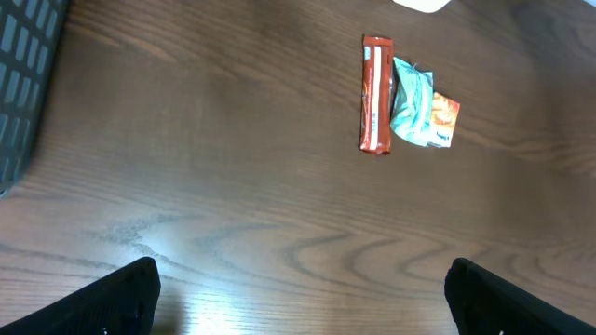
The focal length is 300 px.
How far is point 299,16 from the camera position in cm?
42.1

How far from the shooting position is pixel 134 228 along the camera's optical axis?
1.178ft

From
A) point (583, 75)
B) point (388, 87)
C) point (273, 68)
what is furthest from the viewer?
point (583, 75)

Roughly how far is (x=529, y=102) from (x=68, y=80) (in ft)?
2.407

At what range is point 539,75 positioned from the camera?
576 millimetres

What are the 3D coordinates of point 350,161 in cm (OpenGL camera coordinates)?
(7.5, 1.0, -44.9)

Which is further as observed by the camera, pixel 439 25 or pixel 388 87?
pixel 439 25

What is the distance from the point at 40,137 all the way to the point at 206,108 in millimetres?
180

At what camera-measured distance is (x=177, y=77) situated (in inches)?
14.65

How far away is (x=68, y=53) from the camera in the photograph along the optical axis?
0.336 m

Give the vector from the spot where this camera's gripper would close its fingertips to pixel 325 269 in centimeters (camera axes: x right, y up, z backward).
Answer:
(3.8, -11.3, -34.3)

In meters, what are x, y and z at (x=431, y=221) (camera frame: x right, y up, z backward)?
(0.217, -0.087, -0.498)

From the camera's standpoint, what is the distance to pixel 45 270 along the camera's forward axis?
33.1 centimetres

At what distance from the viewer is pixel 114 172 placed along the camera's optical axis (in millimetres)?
352

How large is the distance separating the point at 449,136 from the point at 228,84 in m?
0.343

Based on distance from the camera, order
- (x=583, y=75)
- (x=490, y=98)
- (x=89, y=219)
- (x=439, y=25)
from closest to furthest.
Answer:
(x=89, y=219) → (x=439, y=25) → (x=490, y=98) → (x=583, y=75)

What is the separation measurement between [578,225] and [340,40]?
625 millimetres

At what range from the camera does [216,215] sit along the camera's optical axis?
389mm

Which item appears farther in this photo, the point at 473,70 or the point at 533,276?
the point at 533,276

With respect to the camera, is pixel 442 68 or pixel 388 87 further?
pixel 442 68

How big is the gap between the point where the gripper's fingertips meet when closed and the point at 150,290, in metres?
0.048

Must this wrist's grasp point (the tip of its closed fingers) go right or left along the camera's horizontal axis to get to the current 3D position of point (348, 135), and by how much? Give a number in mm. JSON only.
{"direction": "right", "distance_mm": 73}

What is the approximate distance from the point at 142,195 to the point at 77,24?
20.7cm

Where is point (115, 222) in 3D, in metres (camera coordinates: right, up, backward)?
(-0.218, -0.064, -0.353)

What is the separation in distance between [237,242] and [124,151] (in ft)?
0.580

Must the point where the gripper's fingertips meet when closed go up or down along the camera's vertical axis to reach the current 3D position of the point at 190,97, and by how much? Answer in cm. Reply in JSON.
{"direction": "up", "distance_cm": 12.3}

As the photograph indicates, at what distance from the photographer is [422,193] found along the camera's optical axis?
19.34 inches
